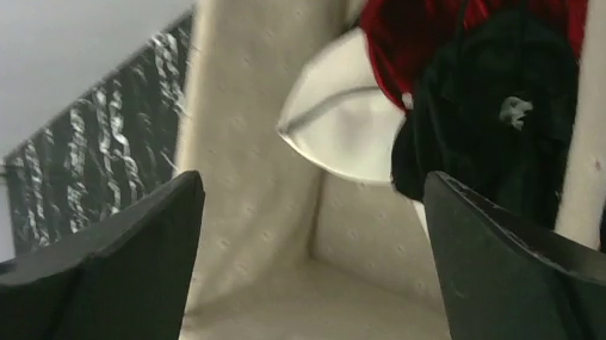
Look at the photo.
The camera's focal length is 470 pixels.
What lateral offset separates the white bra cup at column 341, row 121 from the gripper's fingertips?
right 0.8 inches
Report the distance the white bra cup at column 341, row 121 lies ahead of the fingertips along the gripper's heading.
5.6 inches
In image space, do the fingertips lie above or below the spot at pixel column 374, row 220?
above
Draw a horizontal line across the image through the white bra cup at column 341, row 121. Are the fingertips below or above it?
below
